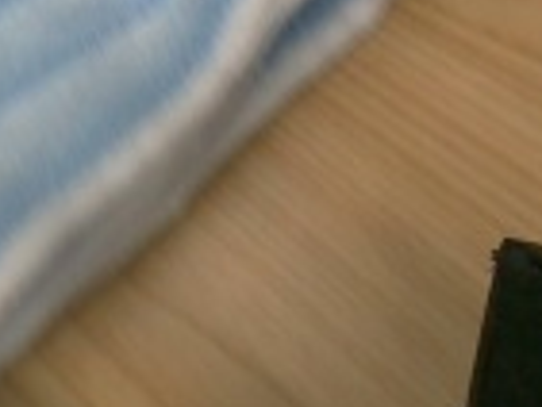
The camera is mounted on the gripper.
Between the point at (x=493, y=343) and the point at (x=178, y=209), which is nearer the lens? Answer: the point at (x=493, y=343)
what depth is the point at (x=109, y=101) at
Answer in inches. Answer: 5.5 in
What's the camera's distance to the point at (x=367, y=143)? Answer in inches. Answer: 6.2 in
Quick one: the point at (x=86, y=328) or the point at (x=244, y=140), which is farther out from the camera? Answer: the point at (x=244, y=140)
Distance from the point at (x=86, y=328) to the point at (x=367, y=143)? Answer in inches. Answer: 2.4 in
